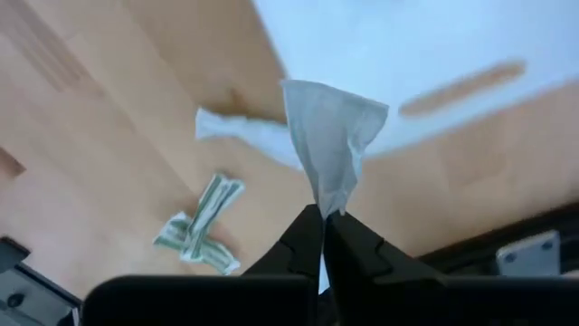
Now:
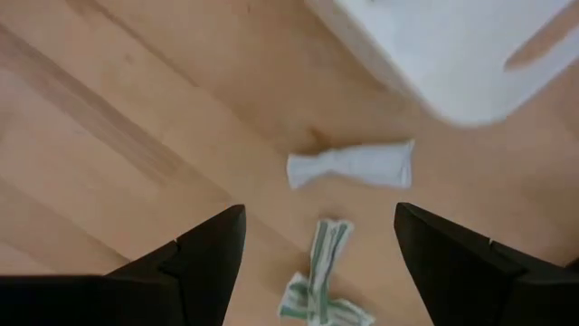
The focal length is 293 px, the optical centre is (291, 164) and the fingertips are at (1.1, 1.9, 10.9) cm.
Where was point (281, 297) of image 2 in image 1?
[162, 227]
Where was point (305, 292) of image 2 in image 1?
[185, 229]
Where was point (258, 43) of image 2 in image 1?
out of view
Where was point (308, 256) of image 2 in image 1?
[196, 200]
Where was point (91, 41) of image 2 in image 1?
out of view
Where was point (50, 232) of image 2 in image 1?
out of view
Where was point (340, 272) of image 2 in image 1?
[223, 221]
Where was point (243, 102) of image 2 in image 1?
[169, 43]
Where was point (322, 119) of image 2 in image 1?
[244, 86]
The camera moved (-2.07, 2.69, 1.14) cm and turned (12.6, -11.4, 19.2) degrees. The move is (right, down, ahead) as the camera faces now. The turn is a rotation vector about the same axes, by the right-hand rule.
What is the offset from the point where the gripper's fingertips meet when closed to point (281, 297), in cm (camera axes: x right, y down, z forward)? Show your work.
In image 1: (162, 227)
Lens distortion: small
With the camera's turn undone = (162, 227) rotated by (-12.6, 11.4, -19.2) degrees = (257, 324)
Disparity in y = 324 − 297 = 27 px
Pixels from centre = 324 − 164 = 160 px
Depth = (focal length × move down − pixels from centre × move ahead) ÷ disparity = (293 × 2.69 − 160 × 1.14) ÷ 27 = (788.17 − 182.4) ÷ 27 = 605.77 ÷ 27 = 22.4 cm
Right of the camera = (x − centre x) × depth ÷ focal length = (281 − 291) × 22.4 ÷ 293 = -0.8 cm
Down from the camera = (y − centre y) × depth ÷ focal length = (297 − 164) × 22.4 ÷ 293 = 10.2 cm
Offset = (right, down, depth) − fingertips = (-0.8, 10.2, 22.4) − (1.1, 1.9, 10.9) = (-1.9, 8.3, 11.5) cm
If I closed now, would that point be between the fingertips? no
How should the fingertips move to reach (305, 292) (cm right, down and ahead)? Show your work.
In image 1: (185, 229)
Lens distortion: small
With the camera's turn undone = (185, 229) rotated by (-12.6, 11.4, -19.2) degrees = (279, 320)
Disparity in y = 320 − 292 = 28 px
Pixels from centre = 320 − 164 = 156 px
Depth = (focal length × move down − pixels from centre × move ahead) ÷ disparity = (293 × 2.69 − 156 × 1.14) ÷ 28 = (788.17 − 177.84) ÷ 28 = 610.33 ÷ 28 = 21.8 cm
Right of the camera = (x − centre x) × depth ÷ focal length = (305 − 291) × 21.8 ÷ 293 = 1.0 cm
Down from the camera = (y − centre y) × depth ÷ focal length = (292 − 164) × 21.8 ÷ 293 = 9.5 cm
Offset = (right, down, depth) − fingertips = (1.0, 9.5, 21.8) − (1.1, 1.9, 10.9) = (-0.1, 7.6, 10.9) cm
If I closed now, would that point be between the fingertips? no
